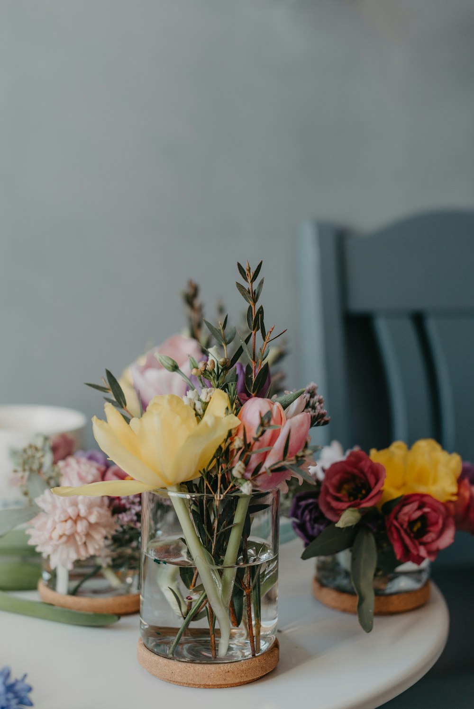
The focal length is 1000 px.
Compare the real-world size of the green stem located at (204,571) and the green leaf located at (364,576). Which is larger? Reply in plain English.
Regardless of how they appear in the image, the bigger of the green stem located at (204,571) and the green leaf located at (364,576) is the green stem.

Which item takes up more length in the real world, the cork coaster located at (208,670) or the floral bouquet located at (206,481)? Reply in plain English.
Setting the cork coaster located at (208,670) against the floral bouquet located at (206,481), the bigger one is the floral bouquet.

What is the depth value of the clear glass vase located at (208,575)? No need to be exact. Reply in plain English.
From the lens, the clear glass vase located at (208,575) is about 60 cm away.

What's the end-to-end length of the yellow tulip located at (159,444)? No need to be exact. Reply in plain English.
The estimated length of the yellow tulip located at (159,444) is 11 cm.

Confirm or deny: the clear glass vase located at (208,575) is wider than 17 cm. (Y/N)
N.

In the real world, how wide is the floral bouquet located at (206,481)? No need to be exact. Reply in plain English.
The floral bouquet located at (206,481) is approximately 16 cm in width.

